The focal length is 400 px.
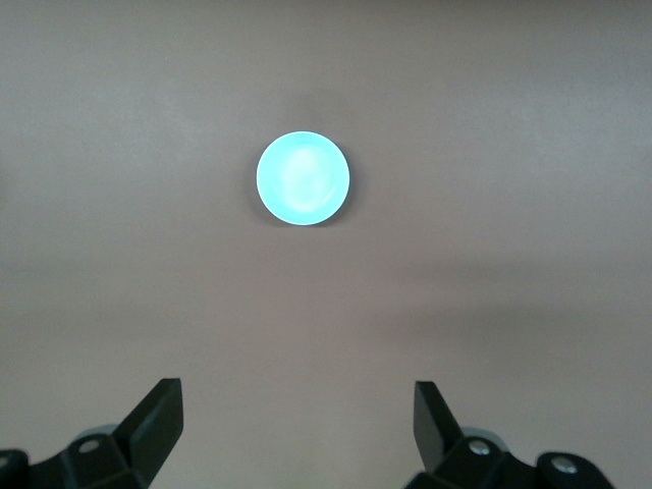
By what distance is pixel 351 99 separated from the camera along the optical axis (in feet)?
1.749

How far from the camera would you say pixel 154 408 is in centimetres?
12.6

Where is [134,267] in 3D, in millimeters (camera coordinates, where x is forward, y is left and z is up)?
(571, 282, -31)

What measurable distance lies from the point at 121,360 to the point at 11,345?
0.544 feet

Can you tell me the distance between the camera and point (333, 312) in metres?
0.583

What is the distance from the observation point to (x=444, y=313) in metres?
0.582

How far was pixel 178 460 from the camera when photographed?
2.044 feet

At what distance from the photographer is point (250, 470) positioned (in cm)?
62.6

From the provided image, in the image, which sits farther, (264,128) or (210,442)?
(210,442)

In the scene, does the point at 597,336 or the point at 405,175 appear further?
the point at 597,336

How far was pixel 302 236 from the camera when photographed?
1.852 feet

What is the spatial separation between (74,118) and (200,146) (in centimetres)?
17.5

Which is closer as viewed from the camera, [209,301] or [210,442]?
[209,301]

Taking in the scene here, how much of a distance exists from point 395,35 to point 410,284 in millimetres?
342

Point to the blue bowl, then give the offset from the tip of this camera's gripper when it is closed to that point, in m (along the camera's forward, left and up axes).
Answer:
[303,179], offset (0.381, 0.024, 0.151)

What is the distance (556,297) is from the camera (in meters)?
0.578

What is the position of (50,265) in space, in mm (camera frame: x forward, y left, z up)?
(570, 406, -28)

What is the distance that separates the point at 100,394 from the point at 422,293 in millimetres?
516
